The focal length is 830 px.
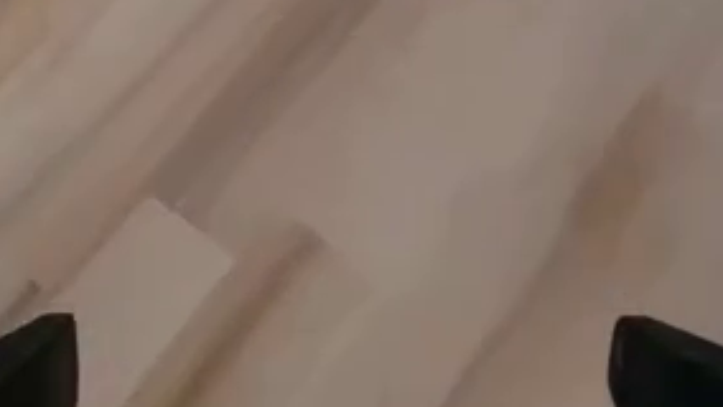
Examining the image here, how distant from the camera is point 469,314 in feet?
1.047

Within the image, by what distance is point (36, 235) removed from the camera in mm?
293

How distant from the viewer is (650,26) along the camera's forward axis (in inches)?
14.44

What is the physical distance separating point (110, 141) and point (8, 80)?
1.82 inches

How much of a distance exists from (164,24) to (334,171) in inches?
3.54

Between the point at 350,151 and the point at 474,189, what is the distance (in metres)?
0.052

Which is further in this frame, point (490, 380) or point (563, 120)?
point (563, 120)

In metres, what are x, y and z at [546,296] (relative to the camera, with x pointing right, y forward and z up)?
(0.070, 0.327, -0.036)

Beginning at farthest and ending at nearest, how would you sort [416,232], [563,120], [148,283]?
[563,120], [416,232], [148,283]

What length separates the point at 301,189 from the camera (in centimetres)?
31.8

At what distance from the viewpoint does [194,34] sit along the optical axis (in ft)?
1.066

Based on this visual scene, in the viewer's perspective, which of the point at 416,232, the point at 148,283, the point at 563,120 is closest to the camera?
the point at 148,283

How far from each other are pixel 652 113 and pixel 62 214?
0.796ft

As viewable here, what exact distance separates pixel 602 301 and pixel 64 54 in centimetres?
23.1

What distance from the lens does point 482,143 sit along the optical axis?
1.108 feet

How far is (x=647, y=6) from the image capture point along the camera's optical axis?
0.369 meters

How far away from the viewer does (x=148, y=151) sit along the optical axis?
0.309m

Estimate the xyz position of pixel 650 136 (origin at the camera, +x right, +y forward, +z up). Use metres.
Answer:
(0.118, 0.353, 0.028)

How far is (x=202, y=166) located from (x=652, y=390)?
0.235 metres

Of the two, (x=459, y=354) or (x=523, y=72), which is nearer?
(x=459, y=354)

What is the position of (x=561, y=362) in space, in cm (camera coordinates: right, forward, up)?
(7.5, 32.2, -6.1)

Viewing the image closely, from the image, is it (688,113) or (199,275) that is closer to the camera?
(199,275)

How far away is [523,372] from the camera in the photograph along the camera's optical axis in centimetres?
31.8
